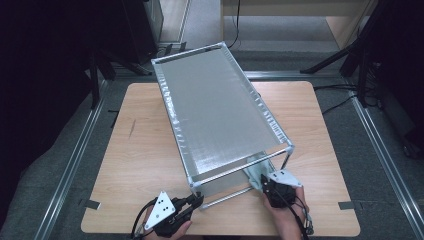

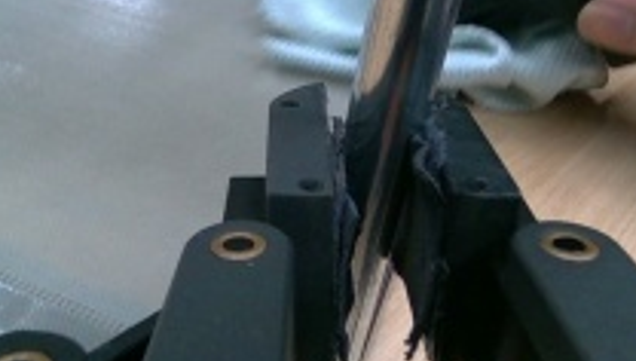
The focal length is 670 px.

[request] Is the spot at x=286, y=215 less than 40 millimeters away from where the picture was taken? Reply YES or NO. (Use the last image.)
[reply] NO
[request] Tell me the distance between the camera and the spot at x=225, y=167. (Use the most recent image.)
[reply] About 236 millimeters
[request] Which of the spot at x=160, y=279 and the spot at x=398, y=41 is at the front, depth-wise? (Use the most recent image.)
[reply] The spot at x=398, y=41
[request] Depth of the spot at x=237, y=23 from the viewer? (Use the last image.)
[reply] About 316 millimeters
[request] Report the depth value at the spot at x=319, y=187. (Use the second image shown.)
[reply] About 82 millimeters
